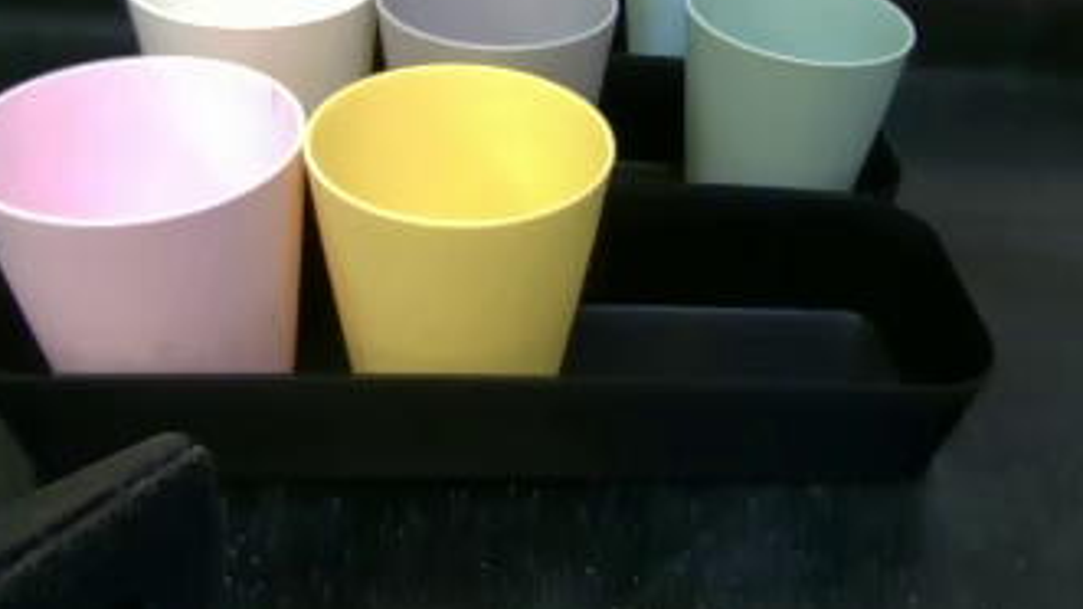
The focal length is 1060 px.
Which way in the image should the pink cup at (125, 162) be dragged so it ends up nearer the green cup at (809, 67), left or right?
=> right
If a scanner read the photo column by column starting from the right, which would it reach first: the green cup at (809, 67) or the pink cup at (125, 162)?
=> the green cup
